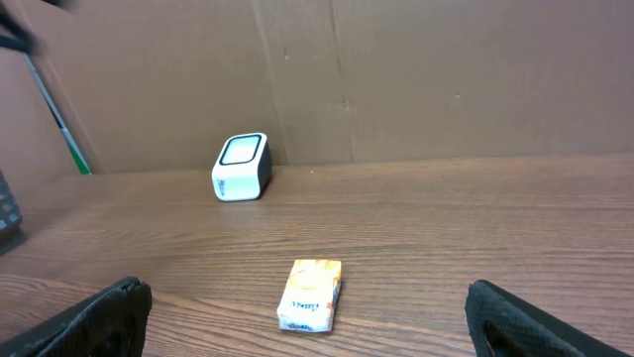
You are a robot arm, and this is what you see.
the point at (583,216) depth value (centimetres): 38.3
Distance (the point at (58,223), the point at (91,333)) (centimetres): 74.9
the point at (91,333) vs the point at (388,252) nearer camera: point at (91,333)
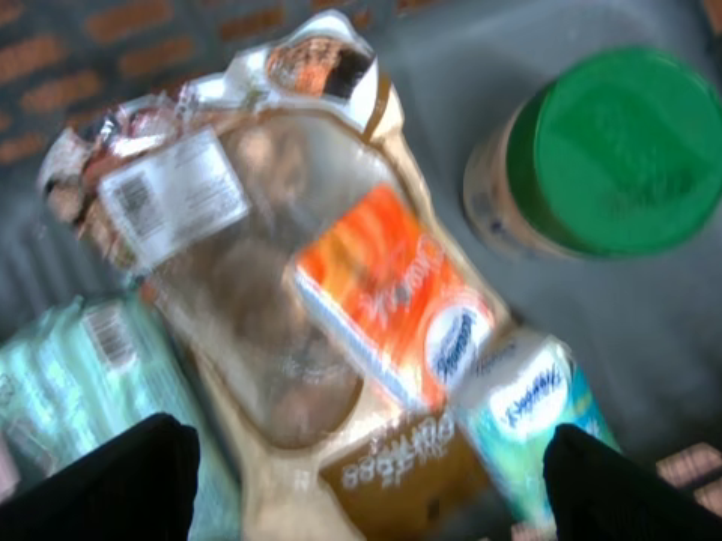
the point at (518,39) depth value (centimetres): 23.2
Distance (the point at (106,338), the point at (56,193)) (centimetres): 6.3
